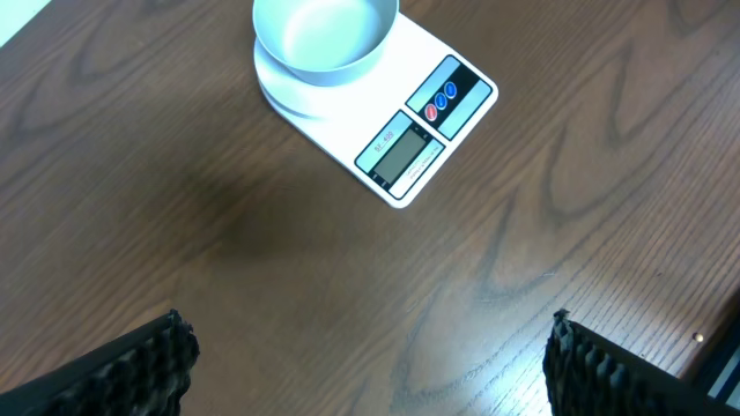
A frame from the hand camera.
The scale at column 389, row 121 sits 27 centimeters from the gripper's fingertips.
